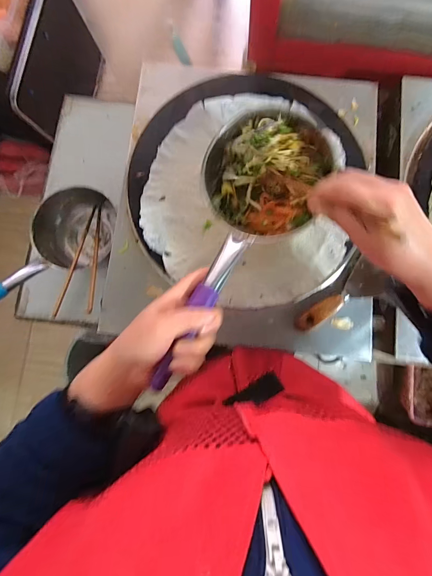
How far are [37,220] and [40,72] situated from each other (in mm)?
744

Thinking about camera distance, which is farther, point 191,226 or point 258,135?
point 191,226

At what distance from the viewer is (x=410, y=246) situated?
24.7 cm

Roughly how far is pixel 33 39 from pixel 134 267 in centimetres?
95.2

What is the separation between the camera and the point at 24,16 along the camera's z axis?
0.91 meters

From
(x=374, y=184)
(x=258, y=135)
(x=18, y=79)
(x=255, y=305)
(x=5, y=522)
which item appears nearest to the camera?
(x=374, y=184)

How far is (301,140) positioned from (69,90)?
3.822 ft

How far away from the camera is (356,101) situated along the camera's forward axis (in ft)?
1.66

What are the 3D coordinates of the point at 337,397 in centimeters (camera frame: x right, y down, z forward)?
(16.5, 14.2, 44.1)

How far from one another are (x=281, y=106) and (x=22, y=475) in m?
0.57

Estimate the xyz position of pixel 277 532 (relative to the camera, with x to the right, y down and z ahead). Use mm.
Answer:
(34, 127, 188)

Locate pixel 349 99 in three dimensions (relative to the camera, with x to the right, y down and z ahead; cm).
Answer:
(24.2, -34.3, 50.9)

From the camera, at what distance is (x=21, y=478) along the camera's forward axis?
30.1 cm

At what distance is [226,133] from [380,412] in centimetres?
127.3

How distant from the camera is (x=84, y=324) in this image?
2.212ft

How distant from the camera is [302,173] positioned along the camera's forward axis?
1.205ft

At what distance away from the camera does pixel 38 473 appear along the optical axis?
0.981ft

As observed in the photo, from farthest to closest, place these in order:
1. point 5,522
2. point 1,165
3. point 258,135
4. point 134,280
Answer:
point 1,165 > point 134,280 > point 258,135 > point 5,522

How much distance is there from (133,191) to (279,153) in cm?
25.3

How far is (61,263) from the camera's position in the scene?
2.096ft

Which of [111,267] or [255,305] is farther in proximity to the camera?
[111,267]

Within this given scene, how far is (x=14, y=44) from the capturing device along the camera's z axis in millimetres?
924

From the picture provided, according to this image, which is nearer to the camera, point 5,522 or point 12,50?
point 5,522
